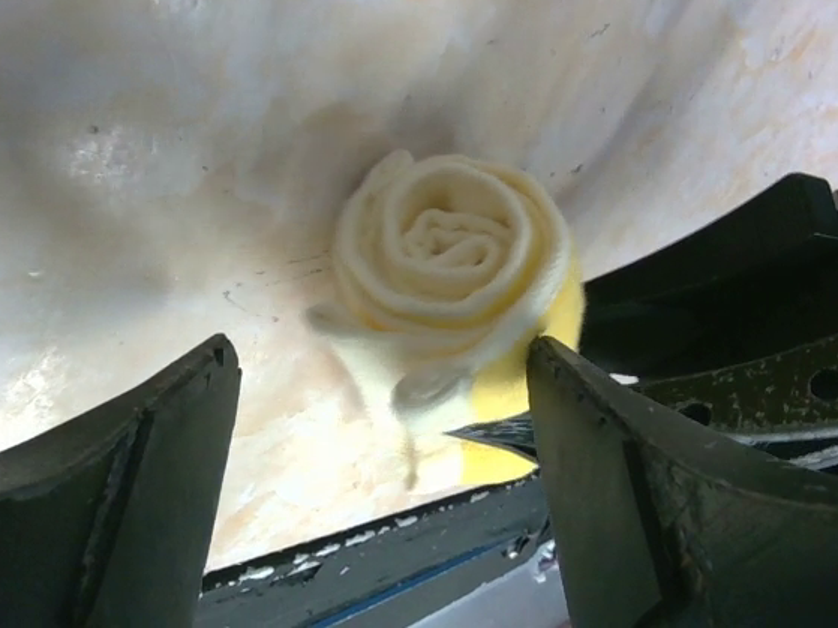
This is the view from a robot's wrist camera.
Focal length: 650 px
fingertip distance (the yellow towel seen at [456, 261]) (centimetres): 2.7
